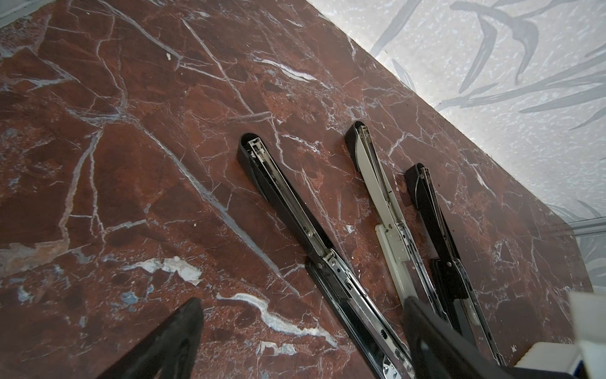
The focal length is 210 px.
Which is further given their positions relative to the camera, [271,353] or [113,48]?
[113,48]

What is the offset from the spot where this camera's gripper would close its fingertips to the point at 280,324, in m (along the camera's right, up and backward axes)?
(-0.019, -0.067, -0.103)

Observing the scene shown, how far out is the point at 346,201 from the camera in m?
0.280

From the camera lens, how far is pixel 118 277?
15.9 centimetres

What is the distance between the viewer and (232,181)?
222 millimetres

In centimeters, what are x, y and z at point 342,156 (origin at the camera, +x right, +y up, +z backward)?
(5.9, 4.2, -30.7)

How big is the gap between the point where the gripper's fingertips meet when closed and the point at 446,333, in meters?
0.054

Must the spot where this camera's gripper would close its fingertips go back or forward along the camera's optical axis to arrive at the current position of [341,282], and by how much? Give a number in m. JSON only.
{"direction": "forward", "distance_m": 0.113}

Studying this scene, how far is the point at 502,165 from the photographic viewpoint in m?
0.562

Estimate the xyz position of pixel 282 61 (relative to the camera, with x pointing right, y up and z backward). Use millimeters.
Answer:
(-30, 176, -317)

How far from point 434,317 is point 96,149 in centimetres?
25.6

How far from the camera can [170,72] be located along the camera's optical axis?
0.233 metres

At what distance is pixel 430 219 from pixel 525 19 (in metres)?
0.375

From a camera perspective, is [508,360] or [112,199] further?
[508,360]

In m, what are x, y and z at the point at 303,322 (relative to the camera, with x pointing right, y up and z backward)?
(0.001, -0.122, -0.206)

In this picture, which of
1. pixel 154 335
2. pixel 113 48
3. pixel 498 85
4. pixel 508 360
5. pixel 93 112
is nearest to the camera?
pixel 154 335

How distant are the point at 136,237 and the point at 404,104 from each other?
47.7 centimetres

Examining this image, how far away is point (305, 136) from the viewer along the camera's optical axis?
0.288 m

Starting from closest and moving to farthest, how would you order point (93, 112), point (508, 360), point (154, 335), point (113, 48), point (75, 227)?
point (154, 335), point (75, 227), point (93, 112), point (113, 48), point (508, 360)

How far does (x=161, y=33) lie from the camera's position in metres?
0.243

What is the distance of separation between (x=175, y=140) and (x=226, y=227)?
0.315 feet

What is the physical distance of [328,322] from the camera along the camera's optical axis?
0.713 ft

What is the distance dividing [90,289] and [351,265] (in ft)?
0.761

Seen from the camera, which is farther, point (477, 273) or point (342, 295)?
point (477, 273)

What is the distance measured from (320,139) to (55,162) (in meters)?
0.260

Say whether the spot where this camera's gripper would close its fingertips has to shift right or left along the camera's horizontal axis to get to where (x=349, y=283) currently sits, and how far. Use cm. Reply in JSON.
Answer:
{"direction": "right", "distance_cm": 4.8}

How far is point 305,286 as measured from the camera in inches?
8.63
